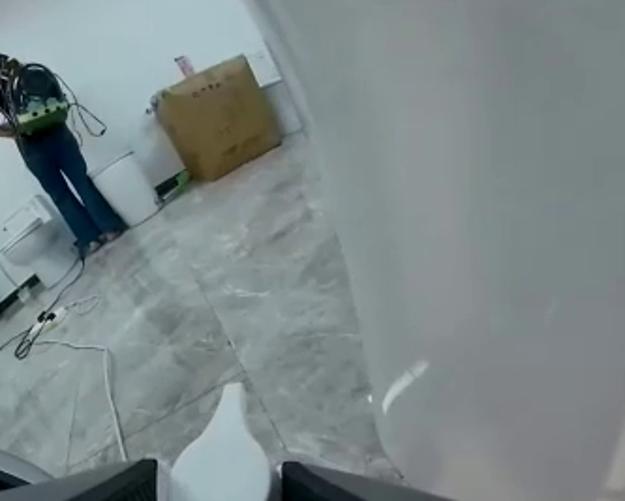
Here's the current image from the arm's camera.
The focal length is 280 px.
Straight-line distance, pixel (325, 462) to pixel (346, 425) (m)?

0.053 m

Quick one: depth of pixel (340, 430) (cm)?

30.7 cm

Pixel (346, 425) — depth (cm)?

31.3 cm

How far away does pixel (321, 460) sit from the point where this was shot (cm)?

27.7 cm

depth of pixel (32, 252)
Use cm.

128.7 cm

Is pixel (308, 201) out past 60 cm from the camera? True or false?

true

